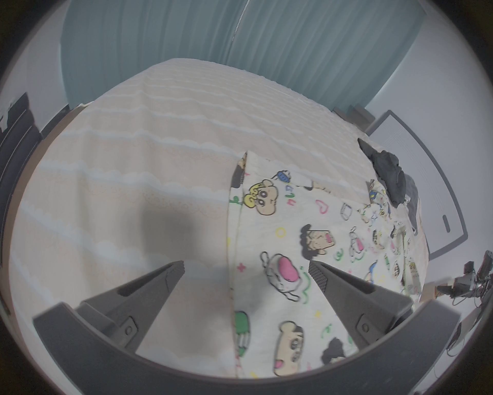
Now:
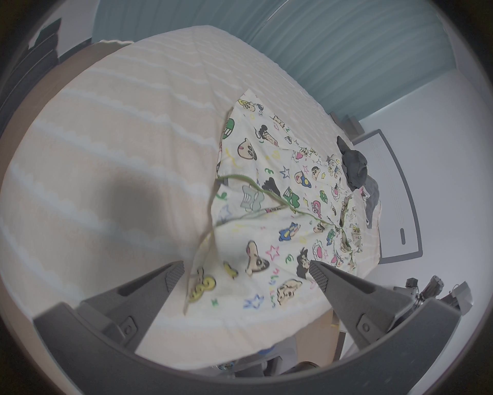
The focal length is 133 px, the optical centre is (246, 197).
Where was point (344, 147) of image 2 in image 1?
[369, 151]
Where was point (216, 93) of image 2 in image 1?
[177, 191]
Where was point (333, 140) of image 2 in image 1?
[357, 148]
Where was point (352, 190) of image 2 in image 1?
[396, 207]
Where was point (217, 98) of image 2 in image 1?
[181, 203]
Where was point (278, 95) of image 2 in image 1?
[283, 121]
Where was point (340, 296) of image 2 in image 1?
on the gripper
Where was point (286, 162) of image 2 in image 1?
hidden
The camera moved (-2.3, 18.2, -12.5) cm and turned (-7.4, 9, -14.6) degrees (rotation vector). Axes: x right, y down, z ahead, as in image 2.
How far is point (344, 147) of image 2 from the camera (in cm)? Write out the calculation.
Match in image 1: (369, 151)
Lens distortion: too large to triangulate
Depth: about 75.8 cm
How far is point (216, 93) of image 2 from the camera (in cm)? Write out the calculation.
Match in image 1: (177, 191)
Lens distortion: too large to triangulate
Depth: about 24.3 cm
